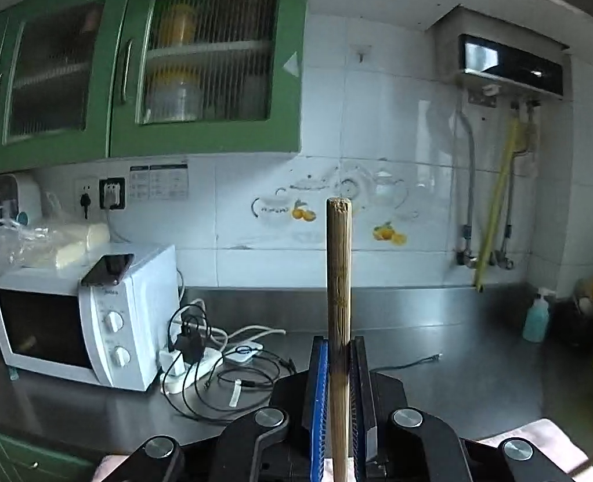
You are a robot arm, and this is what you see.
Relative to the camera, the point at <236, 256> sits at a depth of 38.4 inches.
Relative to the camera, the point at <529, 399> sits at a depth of 23.4 inches.
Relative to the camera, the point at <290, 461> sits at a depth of 2.7 inches.
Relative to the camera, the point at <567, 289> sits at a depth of 33.9 inches.
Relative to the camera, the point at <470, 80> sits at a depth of 30.9 inches.
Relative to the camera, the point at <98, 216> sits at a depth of 36.7 inches.
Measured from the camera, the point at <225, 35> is 24.3 inches away.
